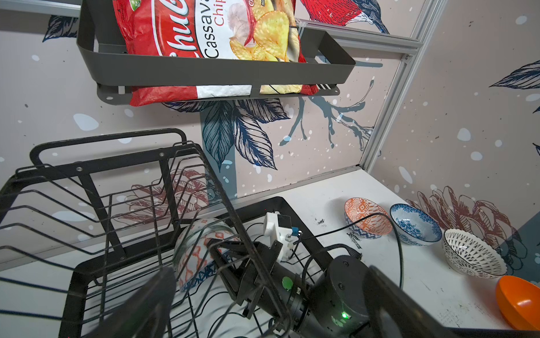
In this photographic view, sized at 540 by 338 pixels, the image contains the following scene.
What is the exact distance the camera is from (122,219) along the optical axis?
0.470 meters

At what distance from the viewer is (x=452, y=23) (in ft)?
1.725

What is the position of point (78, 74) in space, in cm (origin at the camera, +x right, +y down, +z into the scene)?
(-31.7, -14.5, 31.1)

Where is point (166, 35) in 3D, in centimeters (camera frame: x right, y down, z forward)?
(-13.0, -15.6, 23.8)

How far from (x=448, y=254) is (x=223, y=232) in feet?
1.724

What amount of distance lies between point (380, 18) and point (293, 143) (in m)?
0.392

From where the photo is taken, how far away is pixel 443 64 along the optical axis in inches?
22.15

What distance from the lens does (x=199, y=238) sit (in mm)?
314

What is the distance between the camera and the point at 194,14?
25.4 centimetres

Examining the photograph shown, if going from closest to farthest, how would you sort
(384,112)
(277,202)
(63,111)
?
(63,111)
(277,202)
(384,112)

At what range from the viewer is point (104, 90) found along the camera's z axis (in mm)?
232

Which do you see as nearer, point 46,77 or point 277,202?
point 46,77

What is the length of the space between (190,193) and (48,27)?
37.4 cm

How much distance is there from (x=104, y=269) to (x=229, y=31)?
42.9 centimetres

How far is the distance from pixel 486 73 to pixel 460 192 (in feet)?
1.012

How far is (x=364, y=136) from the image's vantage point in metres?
0.766

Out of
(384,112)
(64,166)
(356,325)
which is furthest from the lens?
(384,112)

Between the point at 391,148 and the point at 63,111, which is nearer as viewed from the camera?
the point at 63,111

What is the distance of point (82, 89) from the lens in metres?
0.323

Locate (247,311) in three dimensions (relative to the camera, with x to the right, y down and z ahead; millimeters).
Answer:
(-32, 187, 278)

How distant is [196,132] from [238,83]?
0.737 feet

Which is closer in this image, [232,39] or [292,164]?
[232,39]

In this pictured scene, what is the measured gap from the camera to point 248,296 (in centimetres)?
25.3
